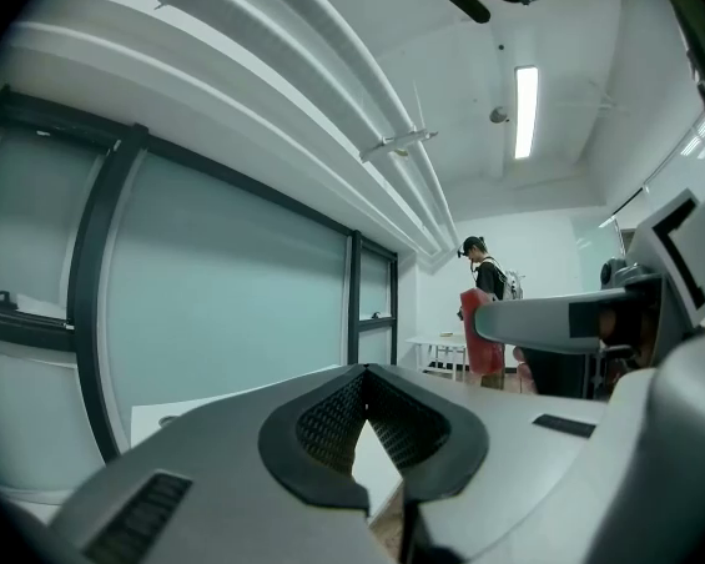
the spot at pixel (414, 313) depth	2.21m
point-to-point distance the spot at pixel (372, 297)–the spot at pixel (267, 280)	1.22m
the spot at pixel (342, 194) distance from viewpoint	1.16m
